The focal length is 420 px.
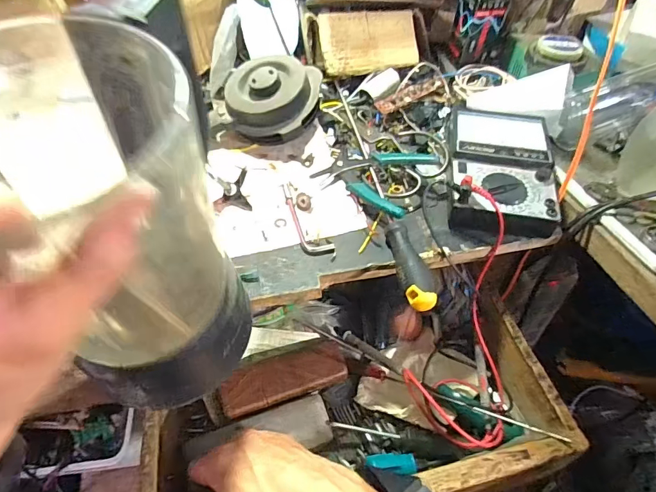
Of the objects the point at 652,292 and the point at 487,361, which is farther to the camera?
the point at 487,361

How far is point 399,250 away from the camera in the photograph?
408 millimetres

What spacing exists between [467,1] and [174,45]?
0.477m

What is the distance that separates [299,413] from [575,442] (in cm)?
26.9

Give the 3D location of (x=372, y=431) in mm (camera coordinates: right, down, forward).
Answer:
(49, 202, 479)

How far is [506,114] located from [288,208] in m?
0.305

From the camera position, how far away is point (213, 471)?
36.5cm

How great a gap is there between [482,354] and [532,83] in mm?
342

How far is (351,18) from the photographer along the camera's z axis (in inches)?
22.63

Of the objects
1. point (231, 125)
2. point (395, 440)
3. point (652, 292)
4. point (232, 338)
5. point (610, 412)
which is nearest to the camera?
point (232, 338)

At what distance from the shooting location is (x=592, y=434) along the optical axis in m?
0.639

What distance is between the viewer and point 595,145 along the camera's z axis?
54.8 centimetres

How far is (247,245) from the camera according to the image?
43.2 cm

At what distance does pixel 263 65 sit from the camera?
518 mm

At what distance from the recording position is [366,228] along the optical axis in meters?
0.449

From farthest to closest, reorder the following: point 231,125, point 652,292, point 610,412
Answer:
point 610,412
point 231,125
point 652,292

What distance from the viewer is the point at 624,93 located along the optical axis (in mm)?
555

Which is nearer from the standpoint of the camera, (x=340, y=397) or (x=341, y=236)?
(x=341, y=236)

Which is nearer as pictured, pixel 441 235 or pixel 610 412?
pixel 441 235

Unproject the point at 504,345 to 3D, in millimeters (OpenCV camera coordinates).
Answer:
(197, 109, 477)

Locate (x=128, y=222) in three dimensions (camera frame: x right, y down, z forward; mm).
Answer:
(-66, -8, 141)

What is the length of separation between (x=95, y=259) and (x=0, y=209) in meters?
0.030

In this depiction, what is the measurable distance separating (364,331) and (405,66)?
371mm
